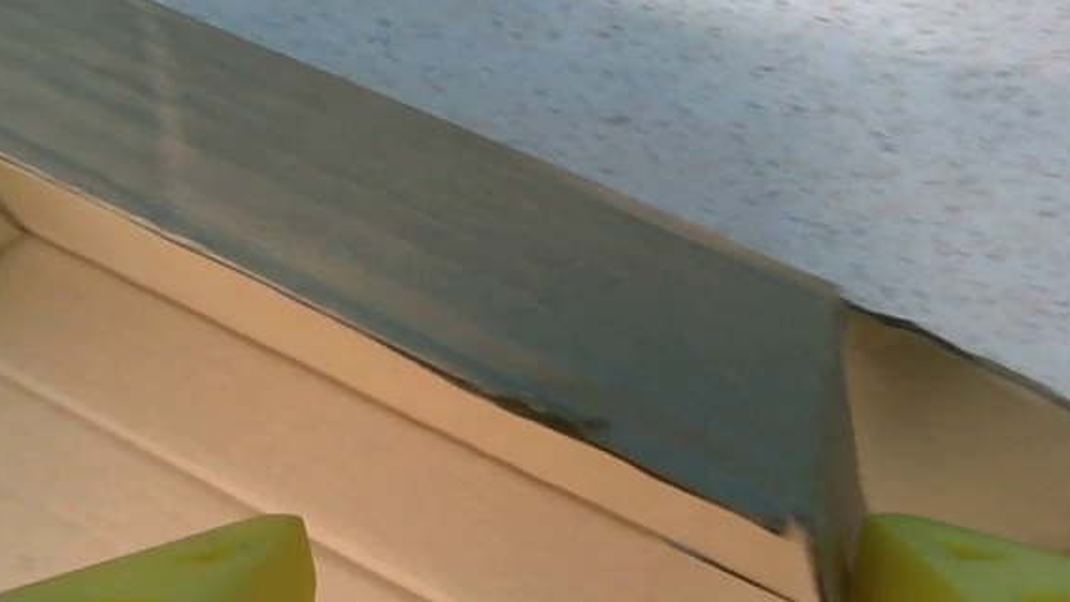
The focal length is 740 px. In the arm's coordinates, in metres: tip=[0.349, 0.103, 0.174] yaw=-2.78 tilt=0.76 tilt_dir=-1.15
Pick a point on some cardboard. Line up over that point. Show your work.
Cardboard: at (550, 416)
Going straight down, the gripper lands at: (608, 521)
Gap right in the image ≈ -0.002 m
Gap up in the image ≈ 0.016 m
Image right, in the arm's axes = (cos(yaw), sin(yaw)) = (cos(-2.78), sin(-2.78)) = (-0.935, -0.354)
Image up, in the arm's axes = (-sin(yaw), cos(yaw)) = (0.354, -0.935)
Move = gap right * image right + gap up * image up = -0.002 * (-0.935, -0.354) + 0.016 * (0.354, -0.935) = (0.008, -0.014) m
Target = tip + move = (0.349, 0.103) + (0.008, -0.014) = (0.357, 0.089) m
Distance to move = sqrt(0.008^2 + (-0.014)^2) = 0.016 m
Lined up before the move (within 0.02 m)? 0.016 < 0.02, so yes
